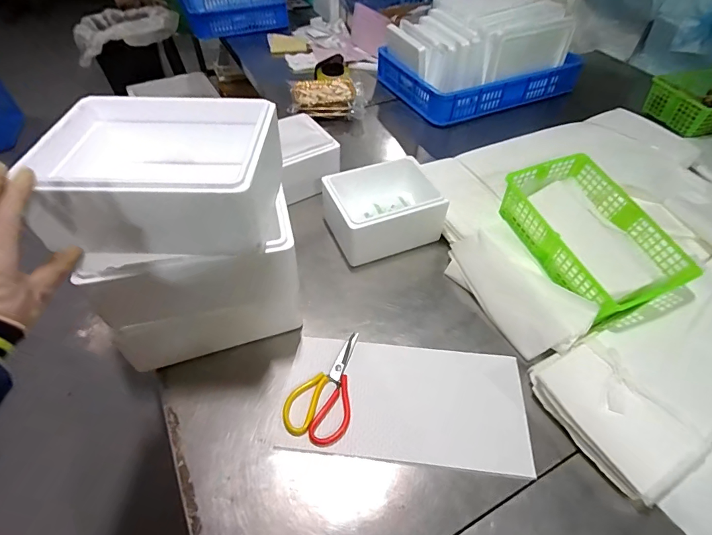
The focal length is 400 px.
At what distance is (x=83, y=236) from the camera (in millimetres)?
519

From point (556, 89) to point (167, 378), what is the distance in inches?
54.32

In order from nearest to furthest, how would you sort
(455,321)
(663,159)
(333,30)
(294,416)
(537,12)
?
(294,416) → (455,321) → (663,159) → (537,12) → (333,30)

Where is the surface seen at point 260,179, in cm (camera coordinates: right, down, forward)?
(-13.1, -12.1, 55.0)

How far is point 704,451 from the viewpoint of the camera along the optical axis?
1.938 feet

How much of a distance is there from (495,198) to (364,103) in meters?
0.559

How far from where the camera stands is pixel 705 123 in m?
1.113

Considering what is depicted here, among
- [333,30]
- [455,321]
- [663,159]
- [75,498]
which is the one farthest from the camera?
[333,30]

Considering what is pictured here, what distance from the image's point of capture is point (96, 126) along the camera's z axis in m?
0.621

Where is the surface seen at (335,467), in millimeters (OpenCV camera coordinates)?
(-31, 303, 605)

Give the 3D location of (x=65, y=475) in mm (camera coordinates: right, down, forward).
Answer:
(-1036, 743, 1426)

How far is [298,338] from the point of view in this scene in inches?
29.28

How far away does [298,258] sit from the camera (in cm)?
88.2

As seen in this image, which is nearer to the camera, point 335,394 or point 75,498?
point 335,394

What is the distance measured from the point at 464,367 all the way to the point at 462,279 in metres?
0.197

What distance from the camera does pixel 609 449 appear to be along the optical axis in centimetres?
58.9

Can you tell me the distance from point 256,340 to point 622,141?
3.459ft

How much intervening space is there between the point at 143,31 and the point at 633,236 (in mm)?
2636

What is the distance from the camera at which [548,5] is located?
3.941ft

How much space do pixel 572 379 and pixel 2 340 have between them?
0.738 meters

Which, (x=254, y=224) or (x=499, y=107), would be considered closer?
(x=254, y=224)

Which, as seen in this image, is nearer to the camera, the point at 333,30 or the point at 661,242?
the point at 661,242

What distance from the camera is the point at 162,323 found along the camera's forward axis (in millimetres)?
642
